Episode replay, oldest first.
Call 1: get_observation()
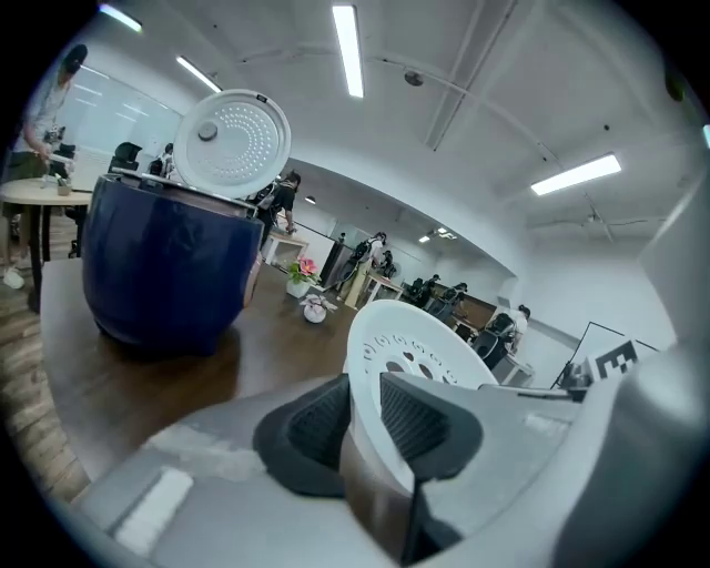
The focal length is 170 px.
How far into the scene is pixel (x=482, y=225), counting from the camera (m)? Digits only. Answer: 2.52
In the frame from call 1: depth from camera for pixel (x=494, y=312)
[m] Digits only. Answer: 2.98
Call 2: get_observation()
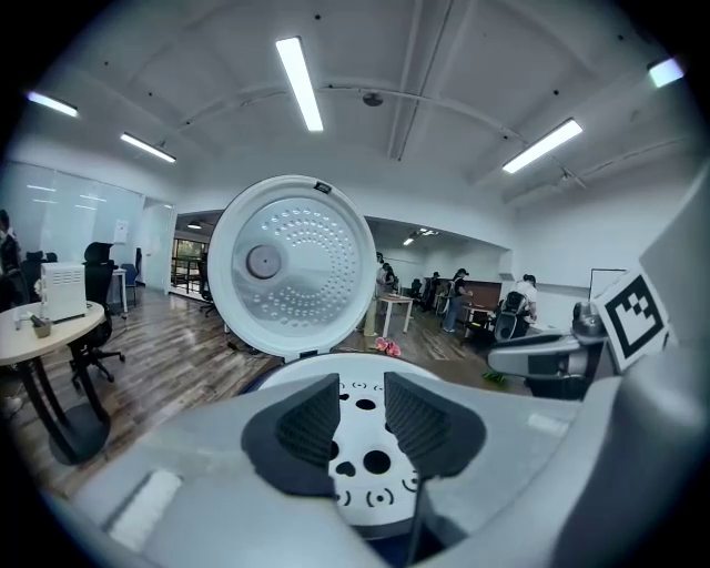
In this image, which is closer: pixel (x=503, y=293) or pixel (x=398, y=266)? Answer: pixel (x=503, y=293)
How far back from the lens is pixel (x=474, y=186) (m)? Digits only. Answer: 2.59
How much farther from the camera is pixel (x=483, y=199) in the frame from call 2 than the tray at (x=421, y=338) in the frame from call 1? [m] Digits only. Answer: 2.43
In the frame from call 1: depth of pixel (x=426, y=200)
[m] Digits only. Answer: 2.57
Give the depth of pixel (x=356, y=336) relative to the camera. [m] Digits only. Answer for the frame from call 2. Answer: 2.79
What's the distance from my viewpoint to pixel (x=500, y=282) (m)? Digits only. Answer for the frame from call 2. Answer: 3.11
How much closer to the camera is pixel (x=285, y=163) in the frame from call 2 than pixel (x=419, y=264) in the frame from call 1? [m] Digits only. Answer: 2.87
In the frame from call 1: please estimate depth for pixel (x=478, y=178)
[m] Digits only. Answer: 2.35
